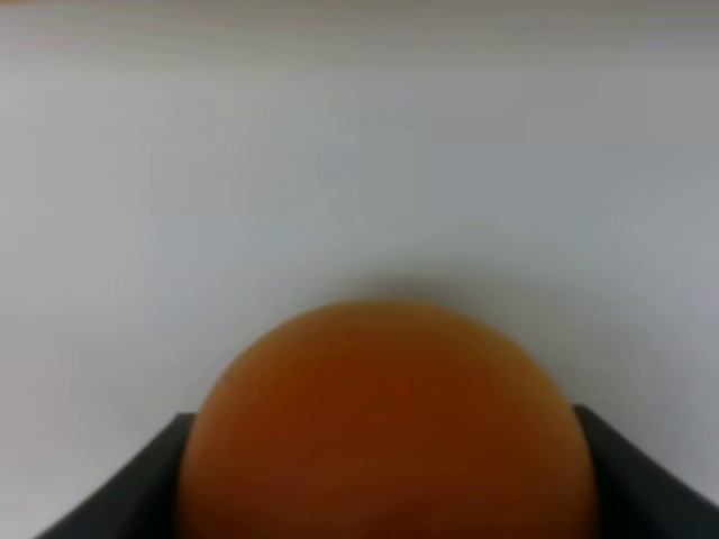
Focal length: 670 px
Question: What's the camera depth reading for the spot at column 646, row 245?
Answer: The depth is 14.2 cm.

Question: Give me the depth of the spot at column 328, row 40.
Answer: Approximately 14.3 cm.

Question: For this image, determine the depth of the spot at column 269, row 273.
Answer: About 14.4 cm from the camera.

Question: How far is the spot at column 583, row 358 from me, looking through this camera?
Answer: Close to 14.3 cm.

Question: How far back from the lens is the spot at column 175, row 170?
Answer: 14.4 cm or so.

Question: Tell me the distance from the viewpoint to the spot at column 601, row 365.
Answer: I'd say 14.3 cm.

